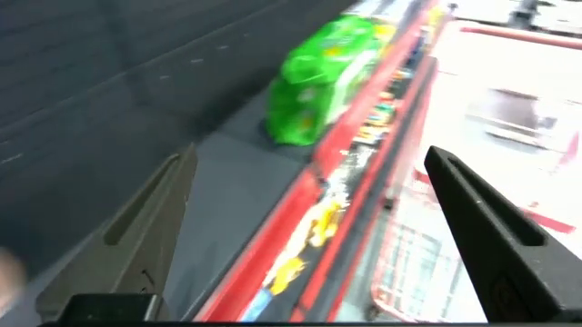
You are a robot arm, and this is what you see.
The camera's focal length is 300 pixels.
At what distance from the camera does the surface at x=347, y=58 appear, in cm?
35.5 centimetres.
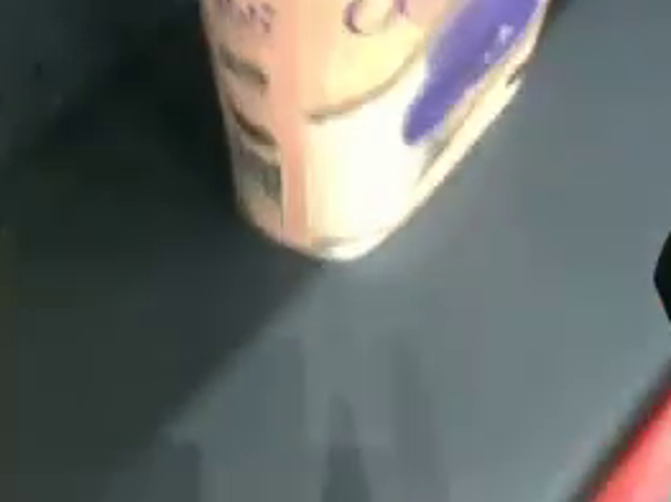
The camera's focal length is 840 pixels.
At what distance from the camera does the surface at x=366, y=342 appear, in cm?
35.3 centimetres.
